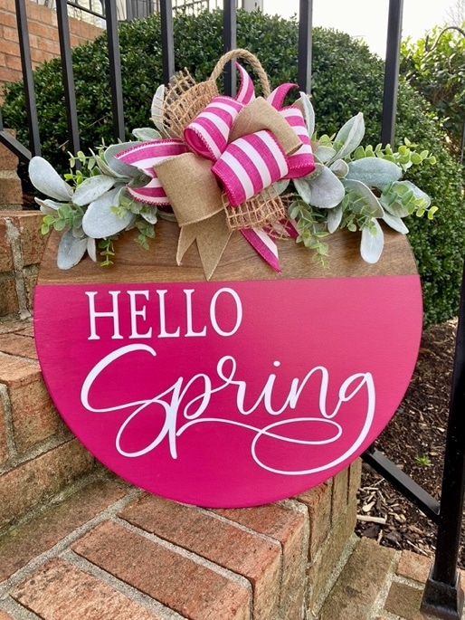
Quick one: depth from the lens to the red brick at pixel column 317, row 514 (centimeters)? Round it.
Roughly 91 centimeters
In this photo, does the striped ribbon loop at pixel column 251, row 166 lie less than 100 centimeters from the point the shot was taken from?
Yes
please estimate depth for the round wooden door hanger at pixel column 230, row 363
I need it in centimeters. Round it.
Roughly 86 centimeters
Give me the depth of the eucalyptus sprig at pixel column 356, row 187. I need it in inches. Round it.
Roughly 32 inches
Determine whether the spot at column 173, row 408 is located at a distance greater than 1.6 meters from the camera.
No
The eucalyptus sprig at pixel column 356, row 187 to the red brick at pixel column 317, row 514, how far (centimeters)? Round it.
Roughly 41 centimeters
